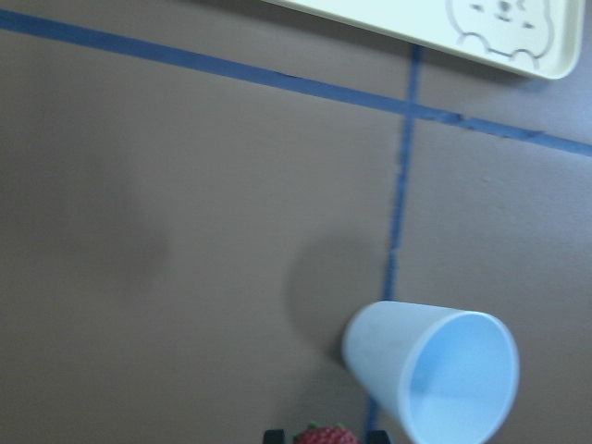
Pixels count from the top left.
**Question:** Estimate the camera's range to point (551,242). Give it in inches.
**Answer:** ~14.7 inches

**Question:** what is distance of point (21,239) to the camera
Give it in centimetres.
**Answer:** ~22.4 centimetres

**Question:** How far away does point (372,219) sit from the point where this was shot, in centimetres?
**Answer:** ~30.4 centimetres

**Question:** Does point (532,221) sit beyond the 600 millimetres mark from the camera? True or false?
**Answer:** false

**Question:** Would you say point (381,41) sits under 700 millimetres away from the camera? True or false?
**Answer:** true

